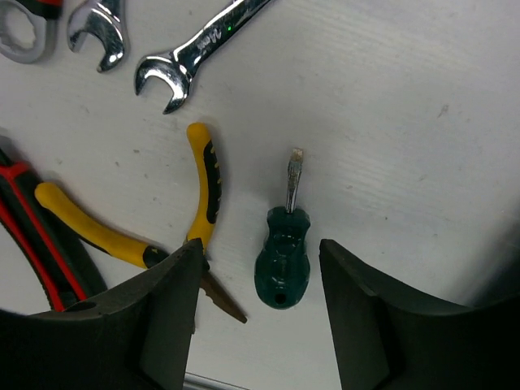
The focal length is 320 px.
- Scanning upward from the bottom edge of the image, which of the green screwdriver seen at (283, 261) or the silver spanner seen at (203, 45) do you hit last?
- The silver spanner.
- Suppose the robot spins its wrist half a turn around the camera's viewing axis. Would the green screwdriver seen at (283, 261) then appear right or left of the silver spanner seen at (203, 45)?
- Left.
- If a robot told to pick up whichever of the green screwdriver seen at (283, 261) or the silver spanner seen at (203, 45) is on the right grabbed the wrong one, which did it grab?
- The silver spanner.
